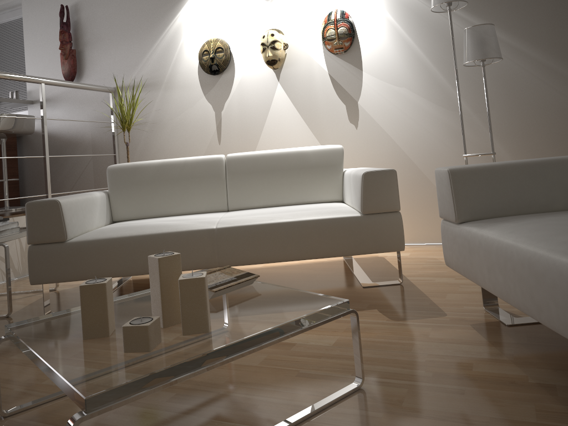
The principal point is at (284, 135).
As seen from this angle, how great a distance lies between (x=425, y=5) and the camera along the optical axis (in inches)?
134

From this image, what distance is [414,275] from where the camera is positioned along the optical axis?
100 inches

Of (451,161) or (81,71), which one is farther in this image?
(81,71)

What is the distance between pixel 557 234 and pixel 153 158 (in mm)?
3586

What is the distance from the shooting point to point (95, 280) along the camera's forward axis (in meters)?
1.27

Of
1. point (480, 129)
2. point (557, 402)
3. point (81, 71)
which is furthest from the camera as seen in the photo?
point (81, 71)

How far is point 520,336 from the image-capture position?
163cm

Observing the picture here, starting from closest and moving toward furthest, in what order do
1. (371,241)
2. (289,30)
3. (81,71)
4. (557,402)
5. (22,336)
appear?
(557,402), (22,336), (371,241), (289,30), (81,71)

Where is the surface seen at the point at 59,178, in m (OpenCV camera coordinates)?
(-2.23, 0.43, 4.82)

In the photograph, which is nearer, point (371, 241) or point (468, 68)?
point (371, 241)

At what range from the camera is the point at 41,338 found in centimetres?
127

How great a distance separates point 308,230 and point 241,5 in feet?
7.68

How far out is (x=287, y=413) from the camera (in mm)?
1265

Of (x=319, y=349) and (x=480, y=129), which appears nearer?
(x=319, y=349)

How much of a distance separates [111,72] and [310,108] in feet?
6.69

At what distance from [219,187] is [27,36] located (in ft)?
11.2

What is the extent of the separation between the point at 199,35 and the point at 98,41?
1156 millimetres

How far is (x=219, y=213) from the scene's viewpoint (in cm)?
273

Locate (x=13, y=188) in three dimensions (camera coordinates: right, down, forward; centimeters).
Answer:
(-272, 53, 488)

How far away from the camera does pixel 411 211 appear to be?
341cm

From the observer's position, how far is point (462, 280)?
238 centimetres

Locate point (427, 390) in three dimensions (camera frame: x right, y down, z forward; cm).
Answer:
(39, 69, 132)

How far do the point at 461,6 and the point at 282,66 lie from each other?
57.1 inches
